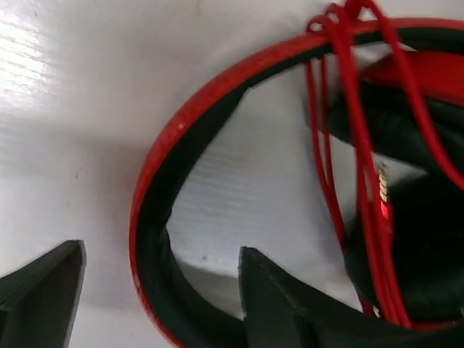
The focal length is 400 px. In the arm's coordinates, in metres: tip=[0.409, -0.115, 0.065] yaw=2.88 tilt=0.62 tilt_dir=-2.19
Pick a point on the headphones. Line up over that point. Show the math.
Headphones: pixel (456, 81)
Going straight down, the gripper lands at: (150, 235)
Error right in the image ≈ 0.092 m
Error up in the image ≈ 0.064 m
Image right, in the arm's axes = (cos(yaw), sin(yaw)) = (cos(2.88), sin(2.88)) = (-0.966, 0.259)
Image up, in the arm's axes = (-sin(yaw), cos(yaw)) = (-0.259, -0.966)
Move = error right · image right + error up · image up = 0.092 · (-0.966, 0.259) + 0.064 · (-0.259, -0.966) = (-0.105, -0.038) m
New position = tip + move = (0.409, -0.115) + (-0.105, -0.038) = (0.304, -0.153) m
Length of the move = √((-0.105)² + (-0.038)²) = 0.112 m
Lined up to begin with (within 0.02 m)? 0.112 ≥ 0.02, so no
